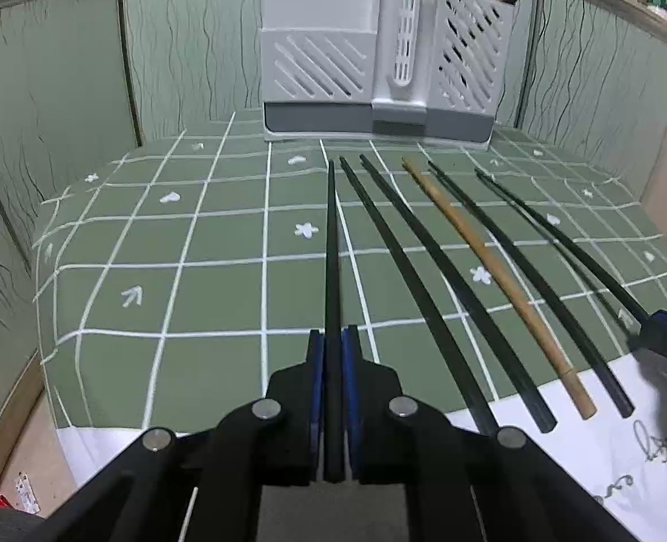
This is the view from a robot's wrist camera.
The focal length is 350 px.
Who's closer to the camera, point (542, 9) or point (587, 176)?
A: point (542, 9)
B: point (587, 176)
B
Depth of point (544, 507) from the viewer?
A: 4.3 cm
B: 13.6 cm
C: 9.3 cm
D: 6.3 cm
A
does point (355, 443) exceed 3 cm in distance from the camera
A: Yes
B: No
A
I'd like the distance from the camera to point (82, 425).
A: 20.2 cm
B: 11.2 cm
B
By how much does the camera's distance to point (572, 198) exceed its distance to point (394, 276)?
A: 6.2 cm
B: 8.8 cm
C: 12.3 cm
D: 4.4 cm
B
